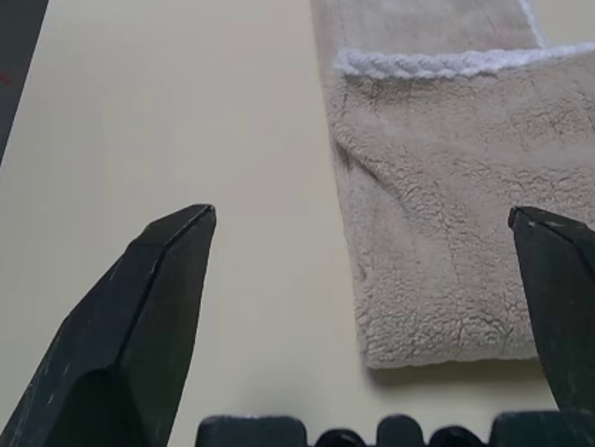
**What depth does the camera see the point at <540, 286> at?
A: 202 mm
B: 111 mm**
B

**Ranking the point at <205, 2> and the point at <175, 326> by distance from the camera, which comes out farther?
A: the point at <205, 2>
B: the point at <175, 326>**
A

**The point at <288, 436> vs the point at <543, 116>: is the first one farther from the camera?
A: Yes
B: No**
B

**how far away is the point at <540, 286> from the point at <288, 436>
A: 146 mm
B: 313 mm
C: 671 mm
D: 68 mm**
D

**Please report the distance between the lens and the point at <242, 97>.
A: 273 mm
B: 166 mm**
A

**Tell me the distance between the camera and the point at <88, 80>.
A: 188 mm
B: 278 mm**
B

